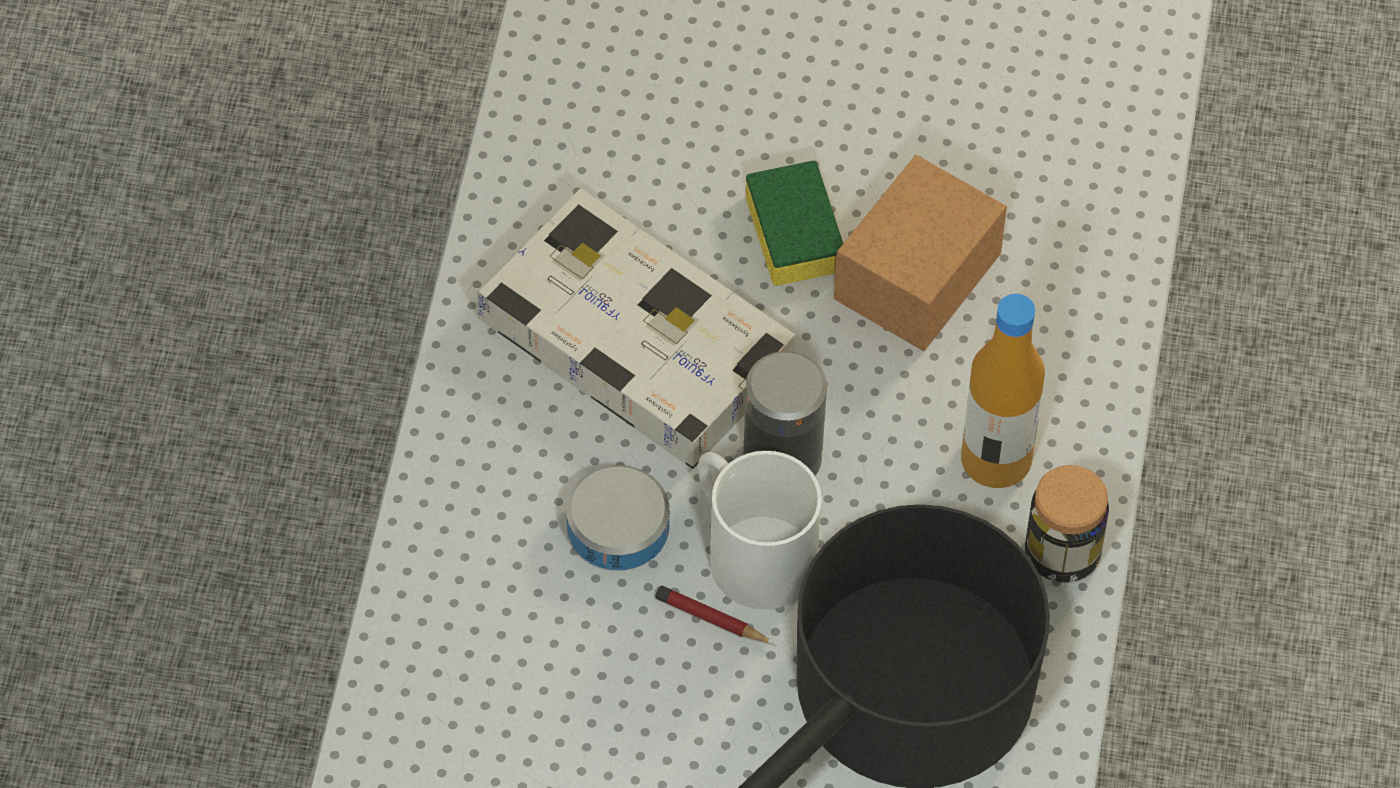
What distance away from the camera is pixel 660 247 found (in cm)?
389.1

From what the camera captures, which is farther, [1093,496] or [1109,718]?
[1109,718]

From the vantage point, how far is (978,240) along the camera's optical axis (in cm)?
386.2

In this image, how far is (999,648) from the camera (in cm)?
374.1

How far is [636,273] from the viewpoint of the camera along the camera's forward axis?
12.722ft

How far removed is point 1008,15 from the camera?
13.377 ft

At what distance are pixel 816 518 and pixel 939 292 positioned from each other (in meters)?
0.262

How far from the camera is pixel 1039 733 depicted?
12.159 feet

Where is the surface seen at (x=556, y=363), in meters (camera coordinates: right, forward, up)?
(-0.121, 3.862, 0.026)

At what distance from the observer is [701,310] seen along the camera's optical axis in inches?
151.93

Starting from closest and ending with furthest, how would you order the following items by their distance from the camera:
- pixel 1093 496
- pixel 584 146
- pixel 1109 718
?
pixel 1093 496 < pixel 584 146 < pixel 1109 718

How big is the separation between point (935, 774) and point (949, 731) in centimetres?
7.8

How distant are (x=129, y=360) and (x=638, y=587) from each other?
3.681ft

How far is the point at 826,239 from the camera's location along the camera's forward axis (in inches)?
153.91

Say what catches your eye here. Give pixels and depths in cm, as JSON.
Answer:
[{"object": "marker", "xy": [709, 614], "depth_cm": 374.6}, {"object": "jar", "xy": [1067, 523], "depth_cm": 369.9}]

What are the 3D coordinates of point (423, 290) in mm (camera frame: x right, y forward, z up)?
(-288, 4786, 108)

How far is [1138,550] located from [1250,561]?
0.371ft
